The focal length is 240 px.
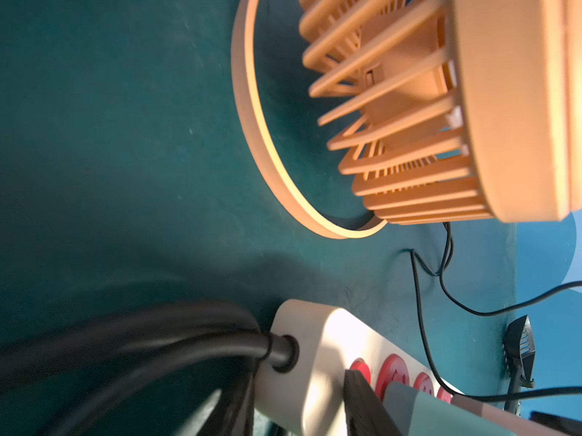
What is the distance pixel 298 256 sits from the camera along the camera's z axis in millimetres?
124

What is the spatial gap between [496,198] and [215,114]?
0.332ft

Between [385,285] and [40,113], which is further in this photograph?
[385,285]

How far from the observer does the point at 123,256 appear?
0.260 ft

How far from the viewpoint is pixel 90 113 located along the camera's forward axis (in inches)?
3.00

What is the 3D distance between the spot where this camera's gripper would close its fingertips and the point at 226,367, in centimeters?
3.0

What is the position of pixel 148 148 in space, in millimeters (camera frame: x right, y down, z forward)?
(-48, -22, 85)

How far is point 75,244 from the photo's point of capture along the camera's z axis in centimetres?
7.2

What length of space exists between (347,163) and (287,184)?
2.7 cm

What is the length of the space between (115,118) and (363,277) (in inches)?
5.76

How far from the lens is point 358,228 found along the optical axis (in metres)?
0.16

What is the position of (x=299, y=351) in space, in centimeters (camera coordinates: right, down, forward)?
(0.3, 4.4, 8.5)

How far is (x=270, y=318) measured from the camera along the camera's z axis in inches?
4.44

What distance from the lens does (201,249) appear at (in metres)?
0.09

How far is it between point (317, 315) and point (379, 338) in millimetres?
38

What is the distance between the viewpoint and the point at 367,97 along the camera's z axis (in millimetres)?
79

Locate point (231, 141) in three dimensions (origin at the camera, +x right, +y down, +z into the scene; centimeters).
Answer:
(-2.4, -2.9, 10.4)

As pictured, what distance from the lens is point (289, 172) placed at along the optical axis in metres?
0.12

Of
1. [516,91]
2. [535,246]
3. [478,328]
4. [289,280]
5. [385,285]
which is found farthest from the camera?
[535,246]

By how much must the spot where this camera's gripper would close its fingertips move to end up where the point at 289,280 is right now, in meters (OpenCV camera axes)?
(-0.004, -0.026, 0.028)

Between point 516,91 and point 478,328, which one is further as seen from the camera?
point 478,328

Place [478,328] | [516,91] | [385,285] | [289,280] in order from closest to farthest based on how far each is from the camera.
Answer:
[516,91] < [289,280] < [385,285] < [478,328]

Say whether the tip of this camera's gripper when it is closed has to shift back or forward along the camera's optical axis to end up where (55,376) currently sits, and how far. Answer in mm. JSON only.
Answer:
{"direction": "back", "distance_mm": 24}

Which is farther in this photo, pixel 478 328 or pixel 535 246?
pixel 535 246

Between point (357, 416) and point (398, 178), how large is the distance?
0.07 meters

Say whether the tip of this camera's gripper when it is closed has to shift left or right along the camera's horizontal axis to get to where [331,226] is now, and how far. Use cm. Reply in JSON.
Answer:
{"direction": "right", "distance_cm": 1.8}

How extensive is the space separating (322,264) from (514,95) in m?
0.10
